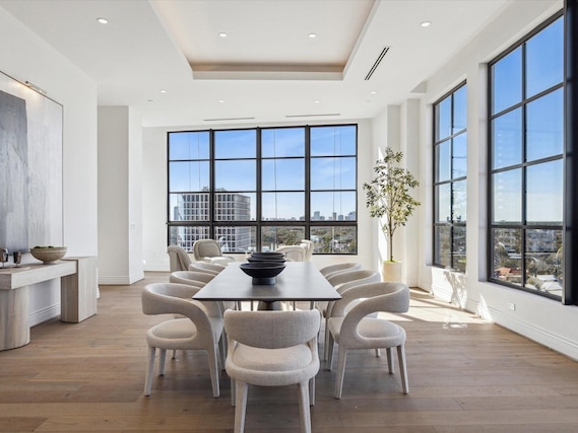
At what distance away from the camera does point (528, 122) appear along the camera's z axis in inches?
177

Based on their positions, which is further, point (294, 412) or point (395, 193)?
point (395, 193)

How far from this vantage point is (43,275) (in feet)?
13.5

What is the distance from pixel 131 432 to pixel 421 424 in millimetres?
1794

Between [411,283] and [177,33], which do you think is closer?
[177,33]

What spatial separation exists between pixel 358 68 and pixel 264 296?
4319 millimetres

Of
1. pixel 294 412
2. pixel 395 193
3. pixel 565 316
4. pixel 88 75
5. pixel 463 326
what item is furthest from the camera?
pixel 395 193

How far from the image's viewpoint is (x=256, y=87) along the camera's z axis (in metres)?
6.47

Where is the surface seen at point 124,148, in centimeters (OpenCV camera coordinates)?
(-321, -133, 744)

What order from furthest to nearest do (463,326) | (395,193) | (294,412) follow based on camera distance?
1. (395,193)
2. (463,326)
3. (294,412)

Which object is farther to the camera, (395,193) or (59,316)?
(395,193)

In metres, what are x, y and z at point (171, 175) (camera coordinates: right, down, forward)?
(-2.97, -1.02, 9.64)

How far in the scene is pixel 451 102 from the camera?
6.27 metres

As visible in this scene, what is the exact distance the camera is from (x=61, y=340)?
4.10 meters

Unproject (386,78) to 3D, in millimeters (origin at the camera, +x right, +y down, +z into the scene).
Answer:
(1550, -2199, 6153)

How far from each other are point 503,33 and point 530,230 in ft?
7.75

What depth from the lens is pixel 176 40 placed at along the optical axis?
520 centimetres

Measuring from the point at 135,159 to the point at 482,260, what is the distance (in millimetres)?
6535

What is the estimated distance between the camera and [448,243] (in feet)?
21.0

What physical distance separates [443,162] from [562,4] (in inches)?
119

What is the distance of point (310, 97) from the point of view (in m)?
7.13

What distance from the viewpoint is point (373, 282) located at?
3581 mm

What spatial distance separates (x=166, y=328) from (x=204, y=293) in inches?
21.0
